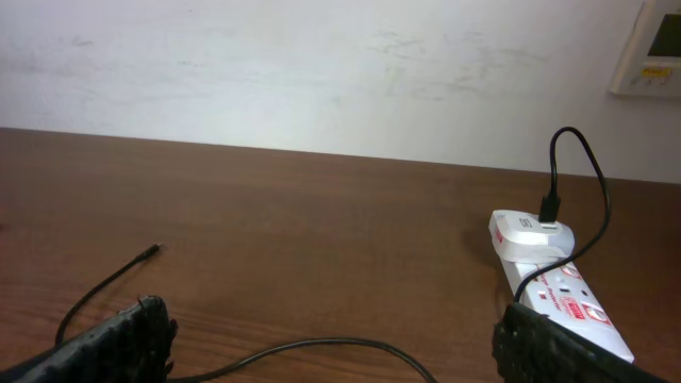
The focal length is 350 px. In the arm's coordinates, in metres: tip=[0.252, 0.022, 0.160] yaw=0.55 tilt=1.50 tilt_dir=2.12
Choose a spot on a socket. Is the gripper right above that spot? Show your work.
Socket: pixel (559, 293)
Where the gripper would land: below the image
Gap right in the image ≈ 0.199 m
Gap up in the image ≈ 0.160 m
Image right, in the arm's axes = (cos(yaw), sin(yaw)) = (cos(0.55), sin(0.55)) = (0.853, 0.523)
Image up, in the arm's axes = (-sin(yaw), cos(yaw)) = (-0.523, 0.853)
Move = gap right × image right + gap up × image up = 0.199 × (0.853, 0.523) + 0.160 × (-0.523, 0.853) = (0.086, 0.241) m
New position = tip + move = (0.252, 0.022) + (0.086, 0.241) = (0.338, 0.263) m
Distance to move = √(0.086² + 0.241²) = 0.256 m
Lined up (within 0.02 m)? 0.256 ≥ 0.02, so no
